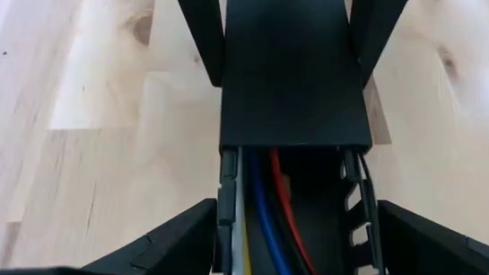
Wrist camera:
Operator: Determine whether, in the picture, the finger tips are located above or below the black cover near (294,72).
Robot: The finger tips appear below the black cover near (294,72) in the picture.
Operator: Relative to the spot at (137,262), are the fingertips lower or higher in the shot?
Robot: In the shot, the fingertips appear higher than the spot at (137,262).
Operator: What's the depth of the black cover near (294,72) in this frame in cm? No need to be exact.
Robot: It's about 11 cm away.
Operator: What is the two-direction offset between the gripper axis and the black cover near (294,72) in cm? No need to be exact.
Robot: Jog 0 cm to the left and 5 cm up.
